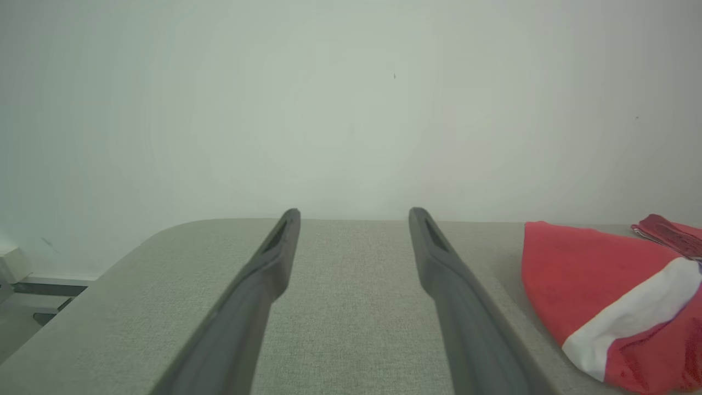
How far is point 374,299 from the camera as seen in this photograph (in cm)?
29.4

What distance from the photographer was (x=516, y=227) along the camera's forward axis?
481 mm

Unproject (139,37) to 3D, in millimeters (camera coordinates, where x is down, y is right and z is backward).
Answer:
(-333, -408, -491)

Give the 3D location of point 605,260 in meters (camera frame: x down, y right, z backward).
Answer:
(0.048, 0.241, -0.248)

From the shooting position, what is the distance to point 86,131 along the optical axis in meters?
0.554

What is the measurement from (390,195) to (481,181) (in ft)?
0.707

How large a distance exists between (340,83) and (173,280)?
44.5 centimetres

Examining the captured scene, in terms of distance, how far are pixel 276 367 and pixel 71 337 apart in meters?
0.217

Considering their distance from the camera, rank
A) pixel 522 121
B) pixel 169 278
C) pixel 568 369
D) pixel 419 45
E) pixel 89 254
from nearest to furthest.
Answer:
pixel 568 369 < pixel 169 278 < pixel 419 45 < pixel 522 121 < pixel 89 254

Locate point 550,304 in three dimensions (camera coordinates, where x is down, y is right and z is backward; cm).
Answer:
(9.1, 19.3, -25.5)

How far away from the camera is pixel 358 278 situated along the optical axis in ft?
1.062

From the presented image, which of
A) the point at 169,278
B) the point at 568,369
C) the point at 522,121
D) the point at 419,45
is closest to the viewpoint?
the point at 568,369

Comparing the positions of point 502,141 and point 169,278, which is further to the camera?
point 502,141

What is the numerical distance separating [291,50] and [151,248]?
0.425 meters

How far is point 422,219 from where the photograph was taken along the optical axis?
10.5cm

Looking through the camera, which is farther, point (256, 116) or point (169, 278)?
point (256, 116)

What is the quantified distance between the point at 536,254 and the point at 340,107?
433 millimetres

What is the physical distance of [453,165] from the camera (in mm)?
607

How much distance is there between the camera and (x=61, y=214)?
0.627m

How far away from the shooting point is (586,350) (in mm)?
221

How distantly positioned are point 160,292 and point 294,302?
16.2cm

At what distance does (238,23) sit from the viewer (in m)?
0.491

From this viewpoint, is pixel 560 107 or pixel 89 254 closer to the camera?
pixel 560 107
